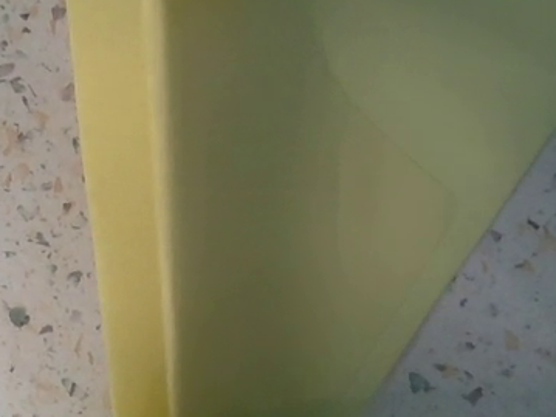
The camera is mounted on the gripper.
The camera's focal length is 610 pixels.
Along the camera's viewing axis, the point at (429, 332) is 109mm out.
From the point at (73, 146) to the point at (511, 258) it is 80mm.
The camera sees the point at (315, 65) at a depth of 103mm.
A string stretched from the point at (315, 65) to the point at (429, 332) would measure 50mm.
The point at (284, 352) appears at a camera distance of 100mm.
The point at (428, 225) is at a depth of 107mm.
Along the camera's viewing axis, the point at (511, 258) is 111mm out.
